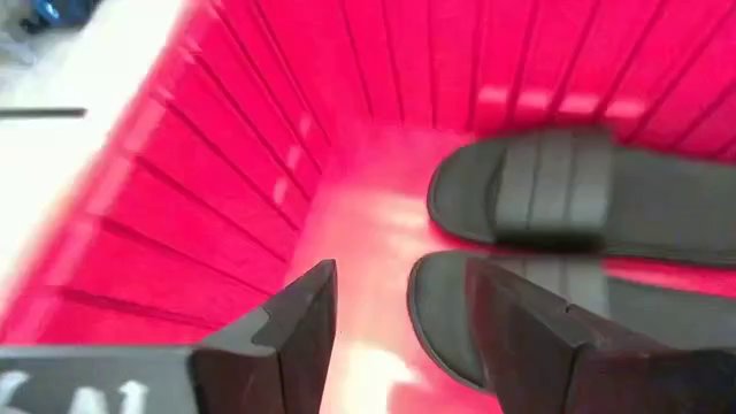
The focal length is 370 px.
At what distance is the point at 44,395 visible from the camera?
0.035 metres

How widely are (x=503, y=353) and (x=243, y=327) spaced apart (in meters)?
0.056

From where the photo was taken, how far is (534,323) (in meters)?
0.069

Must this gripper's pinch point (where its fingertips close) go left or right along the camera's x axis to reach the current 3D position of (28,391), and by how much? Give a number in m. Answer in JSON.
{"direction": "left", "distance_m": 0.042}

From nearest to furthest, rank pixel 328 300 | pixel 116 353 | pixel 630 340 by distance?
pixel 116 353
pixel 630 340
pixel 328 300

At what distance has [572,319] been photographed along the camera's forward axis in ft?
0.221

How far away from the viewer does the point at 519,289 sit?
0.081m

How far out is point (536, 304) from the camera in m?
0.073

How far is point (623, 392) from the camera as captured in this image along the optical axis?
0.049m

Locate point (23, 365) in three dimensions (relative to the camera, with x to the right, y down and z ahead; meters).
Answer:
(-0.032, 0.014, 0.034)

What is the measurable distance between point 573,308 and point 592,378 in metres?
0.019

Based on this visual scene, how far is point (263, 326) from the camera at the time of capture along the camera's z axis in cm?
6.5

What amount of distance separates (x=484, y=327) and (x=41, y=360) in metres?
0.083

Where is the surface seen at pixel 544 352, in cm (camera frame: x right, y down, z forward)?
(3.1, 2.6, 6.7)

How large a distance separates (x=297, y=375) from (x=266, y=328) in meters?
0.010

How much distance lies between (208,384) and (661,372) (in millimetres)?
51

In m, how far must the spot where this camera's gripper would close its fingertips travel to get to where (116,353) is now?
0.083

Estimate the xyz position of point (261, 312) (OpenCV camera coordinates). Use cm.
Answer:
(-2.1, 1.9, 7.1)

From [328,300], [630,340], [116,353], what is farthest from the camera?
[328,300]

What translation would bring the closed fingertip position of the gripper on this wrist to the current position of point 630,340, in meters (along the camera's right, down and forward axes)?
(0.032, 0.002, -0.050)

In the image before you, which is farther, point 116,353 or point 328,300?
point 328,300

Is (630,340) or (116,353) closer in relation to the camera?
(116,353)

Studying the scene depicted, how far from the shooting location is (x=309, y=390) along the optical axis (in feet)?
0.245

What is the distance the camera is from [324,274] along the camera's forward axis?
91 millimetres
